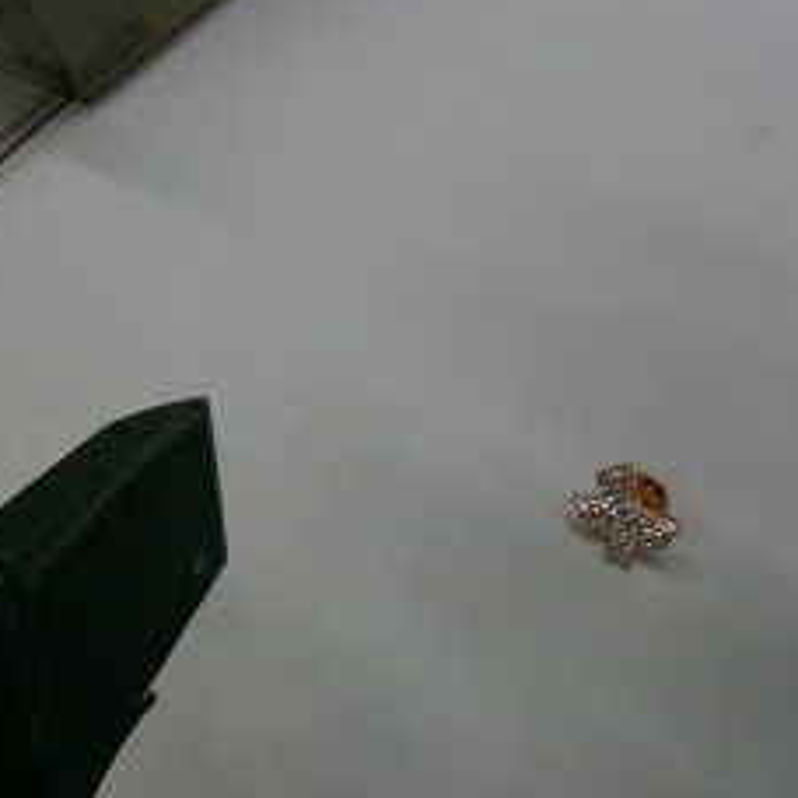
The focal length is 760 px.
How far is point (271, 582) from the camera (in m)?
0.127
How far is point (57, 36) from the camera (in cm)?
18.2
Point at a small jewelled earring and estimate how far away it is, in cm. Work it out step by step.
Pixel: (628, 516)
Endpoints: (597, 472), (661, 555)
Size in the image = √((661 − 597)² + (555 − 472)²) = 105 px
Actual size ≈ 1.7 cm
Depth = focal length × actual size / size in the image = 760 × 1.7 / 105 = 12.3 cm
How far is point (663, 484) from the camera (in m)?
0.133
